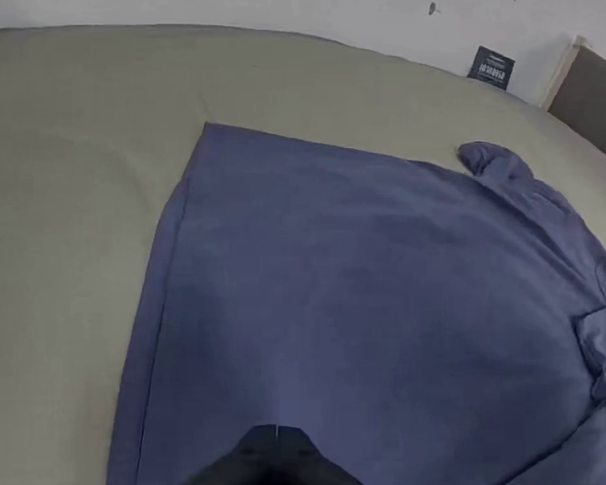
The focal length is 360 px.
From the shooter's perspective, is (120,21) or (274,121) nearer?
(274,121)

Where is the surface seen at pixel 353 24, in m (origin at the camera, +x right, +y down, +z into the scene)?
(0.157, -0.661, 0.977)

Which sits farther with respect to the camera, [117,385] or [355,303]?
[355,303]

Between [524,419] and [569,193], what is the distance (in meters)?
0.58

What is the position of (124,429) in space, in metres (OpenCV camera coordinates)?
(-0.111, 0.115, 0.187)

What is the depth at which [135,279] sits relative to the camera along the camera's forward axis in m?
0.27

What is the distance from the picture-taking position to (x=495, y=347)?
28.3 cm

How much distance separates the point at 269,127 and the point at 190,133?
0.349ft

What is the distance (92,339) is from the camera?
225 millimetres

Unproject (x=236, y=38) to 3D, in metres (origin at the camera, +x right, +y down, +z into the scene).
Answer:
(-0.155, -0.511, 0.810)

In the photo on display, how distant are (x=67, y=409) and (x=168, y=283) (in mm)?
121

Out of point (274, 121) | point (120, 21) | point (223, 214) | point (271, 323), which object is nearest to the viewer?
point (271, 323)

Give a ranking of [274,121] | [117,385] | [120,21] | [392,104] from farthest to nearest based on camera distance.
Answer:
[120,21]
[392,104]
[274,121]
[117,385]

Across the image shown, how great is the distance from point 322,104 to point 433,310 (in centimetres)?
40.2

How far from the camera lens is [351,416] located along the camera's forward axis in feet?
0.73

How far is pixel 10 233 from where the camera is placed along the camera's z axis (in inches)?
10.43

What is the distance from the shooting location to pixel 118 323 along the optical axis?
238mm

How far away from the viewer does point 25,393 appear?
18.4cm

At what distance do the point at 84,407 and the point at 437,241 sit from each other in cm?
34.2

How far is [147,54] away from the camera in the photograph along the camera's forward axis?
62.4 cm

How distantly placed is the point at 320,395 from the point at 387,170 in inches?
11.26

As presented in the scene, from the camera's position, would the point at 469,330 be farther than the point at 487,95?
No

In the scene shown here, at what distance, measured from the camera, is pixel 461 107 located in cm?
78.8
